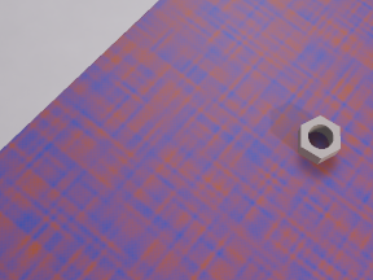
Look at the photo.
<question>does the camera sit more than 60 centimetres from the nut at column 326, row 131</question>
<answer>no</answer>
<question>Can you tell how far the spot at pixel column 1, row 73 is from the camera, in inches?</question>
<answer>54.3 inches</answer>
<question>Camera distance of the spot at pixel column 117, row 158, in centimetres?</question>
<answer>28.1 centimetres</answer>
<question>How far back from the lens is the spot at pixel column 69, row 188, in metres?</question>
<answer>0.277 metres</answer>
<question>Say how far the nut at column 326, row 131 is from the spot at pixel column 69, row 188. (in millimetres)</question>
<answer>166 millimetres</answer>
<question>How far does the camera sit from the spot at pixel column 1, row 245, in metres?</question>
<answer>0.270 metres</answer>
